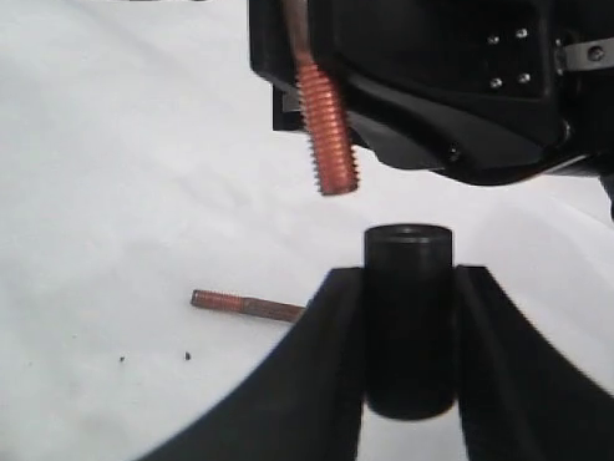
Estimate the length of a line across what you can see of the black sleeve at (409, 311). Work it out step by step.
Real span: about 3.3 cm
Endpoints: (407, 224), (412, 419)
Span in the image = sqrt((412 - 407)^2 + (419 - 224)^2) = 195 px
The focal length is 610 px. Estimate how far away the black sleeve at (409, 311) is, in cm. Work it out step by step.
Distance from the camera = focal length * real span / span in the image = 610 * 3.3 / 195 = 10.3 cm
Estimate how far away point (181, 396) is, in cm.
28.7
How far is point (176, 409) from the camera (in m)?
0.281
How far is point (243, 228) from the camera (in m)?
0.410
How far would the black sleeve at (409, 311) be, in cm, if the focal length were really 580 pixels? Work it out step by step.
Distance from the camera = focal length * real span / span in the image = 580 * 3.3 / 195 = 9.8 cm
